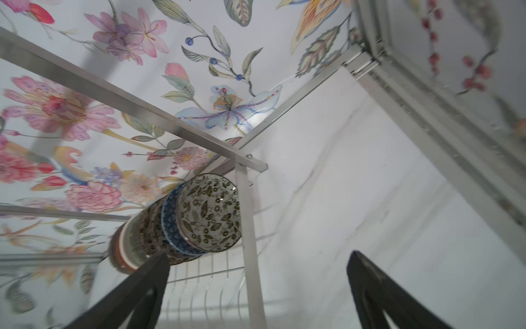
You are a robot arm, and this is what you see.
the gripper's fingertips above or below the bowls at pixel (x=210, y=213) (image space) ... Below.
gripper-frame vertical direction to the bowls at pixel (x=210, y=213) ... Down.
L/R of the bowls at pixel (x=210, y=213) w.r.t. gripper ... Left.
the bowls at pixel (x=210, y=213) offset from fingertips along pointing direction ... 18.4 centimeters.
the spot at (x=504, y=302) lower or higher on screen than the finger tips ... Lower.
